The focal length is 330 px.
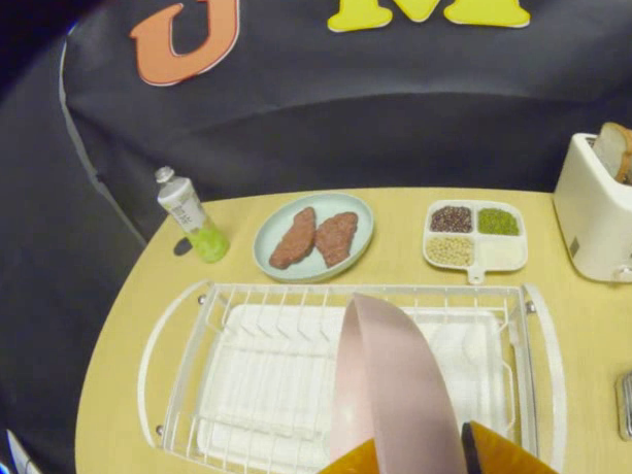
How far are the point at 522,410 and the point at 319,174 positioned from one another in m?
0.653

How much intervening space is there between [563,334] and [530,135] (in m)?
0.464

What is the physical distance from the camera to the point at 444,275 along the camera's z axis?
0.446 meters

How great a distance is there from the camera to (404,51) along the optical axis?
51.0cm

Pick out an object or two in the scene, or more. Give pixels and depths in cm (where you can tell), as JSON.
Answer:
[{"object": "small bottle", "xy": [189, 216], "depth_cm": 53.8}, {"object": "white wire dish rack", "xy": [222, 383]}, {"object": "pale green dish", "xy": [312, 238], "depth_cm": 54.9}, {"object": "white toaster", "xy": [613, 213], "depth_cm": 28.1}, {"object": "pink plate", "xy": [404, 415]}]

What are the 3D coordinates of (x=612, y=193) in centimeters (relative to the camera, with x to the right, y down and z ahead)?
(33.8, -8.4, 27.9)

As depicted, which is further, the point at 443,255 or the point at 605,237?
the point at 443,255

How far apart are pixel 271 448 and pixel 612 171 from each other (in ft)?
1.973

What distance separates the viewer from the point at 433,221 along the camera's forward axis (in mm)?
529

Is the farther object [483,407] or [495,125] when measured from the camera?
[495,125]

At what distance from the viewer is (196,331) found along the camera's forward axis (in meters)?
0.418

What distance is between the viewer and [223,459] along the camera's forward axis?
12.47 inches

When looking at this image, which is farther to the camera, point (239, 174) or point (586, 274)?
point (239, 174)

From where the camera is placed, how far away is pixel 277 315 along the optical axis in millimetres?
428

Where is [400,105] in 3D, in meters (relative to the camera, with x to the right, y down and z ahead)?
(0.136, -0.298, 0.588)

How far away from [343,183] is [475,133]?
0.310m

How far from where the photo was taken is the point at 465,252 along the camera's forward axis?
455 mm

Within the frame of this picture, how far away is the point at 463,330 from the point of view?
35.2 cm
